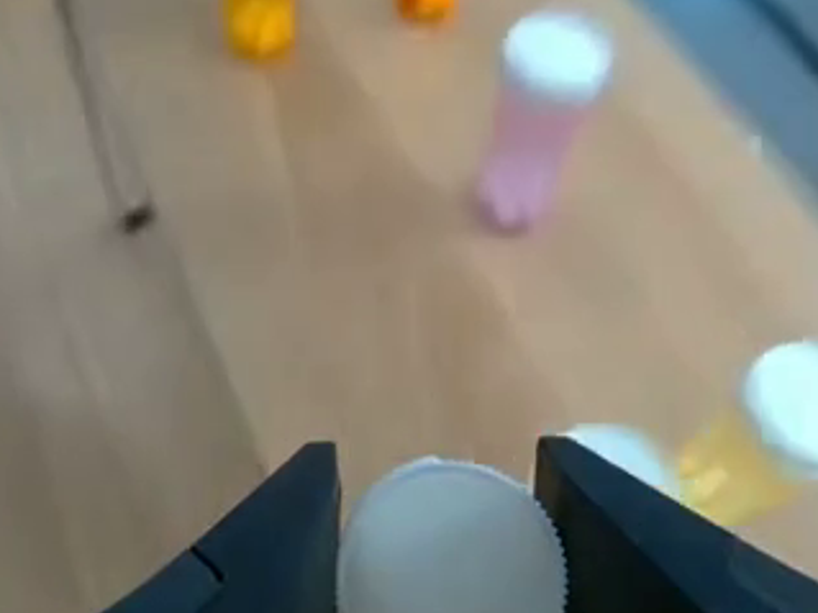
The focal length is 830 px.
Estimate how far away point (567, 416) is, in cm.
22.7
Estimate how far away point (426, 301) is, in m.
0.242
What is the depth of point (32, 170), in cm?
43.9
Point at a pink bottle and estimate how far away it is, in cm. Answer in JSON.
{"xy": [534, 119], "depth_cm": 21.4}
